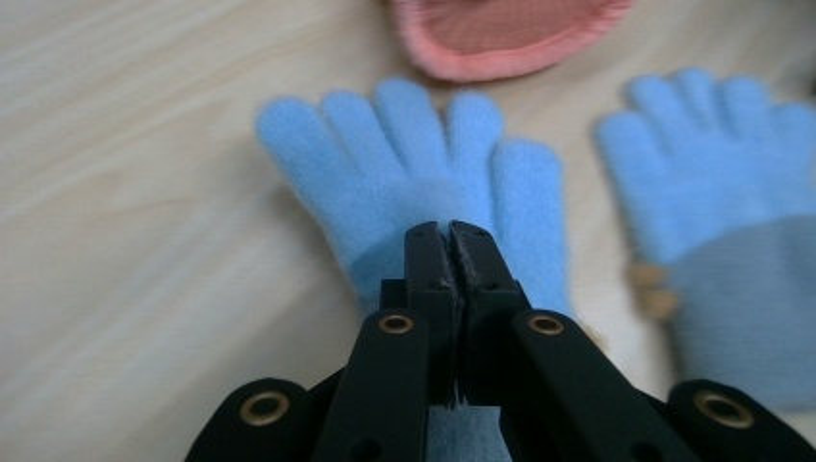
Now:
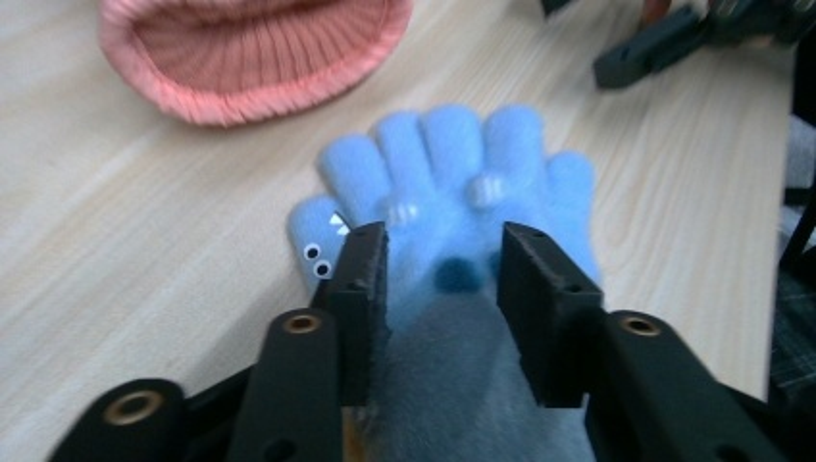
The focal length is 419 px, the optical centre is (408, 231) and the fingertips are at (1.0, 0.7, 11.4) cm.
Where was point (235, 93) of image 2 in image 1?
[474, 54]
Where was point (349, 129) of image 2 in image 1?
[555, 99]
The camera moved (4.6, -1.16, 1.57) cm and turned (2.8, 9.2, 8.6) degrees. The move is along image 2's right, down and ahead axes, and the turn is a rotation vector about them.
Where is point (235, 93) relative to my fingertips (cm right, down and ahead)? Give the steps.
Same point in image 1: (474, 54)
Lens distortion: small
With the camera's turn undone = (474, 54) rotated by (-2.8, -9.2, -8.6) degrees = (381, 76)
Parallax in x = 381 - 235 = 146 px
Pixels from centre = 381 - 408 = -27 px
Depth = (focal length * move right - pixels from centre * move ahead) / parallax = (419 * 4.6 - (-27) * 1.57) / 146 = (1927.4 - (-42.39)) / 146 = 1969.79 / 146 = 13.5 cm
Right of the camera = (x - centre x) * depth / focal length = (235 - 408) * 13.5 / 419 = -5.6 cm
Down from the camera = (y - centre y) * depth / focal length = (93 - 231) * 13.5 / 419 = -4.4 cm
Offset = (right, down, depth) - fingertips = (-5.6, -4.4, 13.5) - (1.0, 0.7, 11.4) = (-6.6, -5.1, 2.1) cm
If I closed now, would that point be between the fingertips? no
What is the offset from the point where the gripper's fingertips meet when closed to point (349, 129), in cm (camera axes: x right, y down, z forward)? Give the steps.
Same point in image 1: (555, 99)
Lens distortion: small
With the camera's turn undone = (555, 99) rotated by (-2.8, -9.2, -8.6) degrees = (463, 111)
Parallax in x = 463 - 349 = 114 px
Pixels from centre = 463 - 408 = 55 px
Depth = (focal length * move right - pixels from centre * move ahead) / parallax = (419 * 4.6 - 55 * 1.57) / 114 = (1927.4 - 86.35) / 114 = 1841.05 / 114 = 16.1 cm
Right of the camera = (x - centre x) * depth / focal length = (349 - 408) * 16.1 / 419 = -2.3 cm
Down from the camera = (y - centre y) * depth / focal length = (129 - 231) * 16.1 / 419 = -3.9 cm
Offset = (right, down, depth) - fingertips = (-2.3, -3.9, 16.1) - (1.0, 0.7, 11.4) = (-3.3, -4.6, 4.7) cm
If I closed now, would that point be between the fingertips? no
